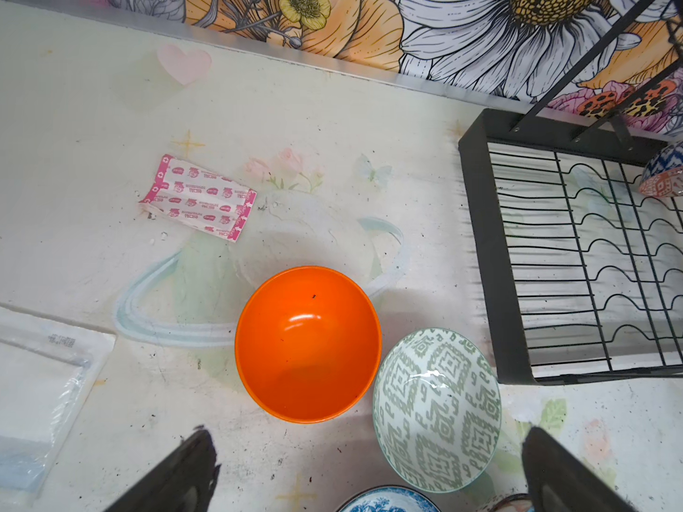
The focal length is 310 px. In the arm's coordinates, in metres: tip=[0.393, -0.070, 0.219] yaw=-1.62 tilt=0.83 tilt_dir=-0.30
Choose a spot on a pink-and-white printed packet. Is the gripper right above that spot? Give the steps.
Pink-and-white printed packet: pixel (196, 197)
Where the gripper would land: (311, 412)
Gap right in the image ≈ -0.115 m
Gap up in the image ≈ 0.180 m
Image right, in the arm's axes = (cos(yaw), sin(yaw)) = (cos(-1.62), sin(-1.62)) = (-0.049, -0.999)
Image up, in the arm's axes = (-sin(yaw), cos(yaw)) = (0.999, -0.049)
Move = gap right * image right + gap up * image up = -0.115 * (-0.049, -0.999) + 0.180 * (0.999, -0.049) = (0.185, 0.106) m
New position = tip + move = (0.393, -0.070) + (0.185, 0.106) = (0.578, 0.036) m
Length of the move = sqrt(0.185^2 + 0.106^2) = 0.213 m
Lined up (within 0.02 m)? 0.213 >= 0.02, so no
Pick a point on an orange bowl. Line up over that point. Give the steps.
Orange bowl: pixel (308, 331)
Where the gripper would land: (311, 412)
Gap right in the image ≈ -0.001 m
Gap up in the image ≈ 0.063 m
Image right, in the arm's axes = (cos(yaw), sin(yaw)) = (cos(-1.62), sin(-1.62)) = (-0.049, -0.999)
Image up, in the arm's axes = (-sin(yaw), cos(yaw)) = (0.999, -0.049)
Move = gap right * image right + gap up * image up = -0.001 * (-0.049, -0.999) + 0.063 * (0.999, -0.049) = (0.063, -0.002) m
New position = tip + move = (0.393, -0.070) + (0.063, -0.002) = (0.456, -0.072) m
Length of the move = sqrt(0.063^2 + (-0.002)^2) = 0.063 m
Lined up before moving (within 0.02 m)? 0.063 >= 0.02, so no
